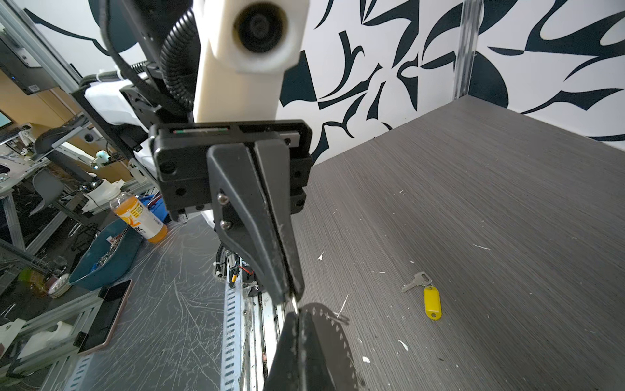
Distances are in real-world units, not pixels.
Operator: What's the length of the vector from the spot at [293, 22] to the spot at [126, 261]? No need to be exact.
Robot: Best guess: 81 centimetres.
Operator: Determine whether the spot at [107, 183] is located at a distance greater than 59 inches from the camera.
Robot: no
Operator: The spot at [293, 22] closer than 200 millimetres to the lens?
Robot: yes
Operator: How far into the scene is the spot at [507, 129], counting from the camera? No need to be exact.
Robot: Roughly 55 centimetres.
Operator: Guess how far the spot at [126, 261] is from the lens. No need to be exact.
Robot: That's 66 centimetres.
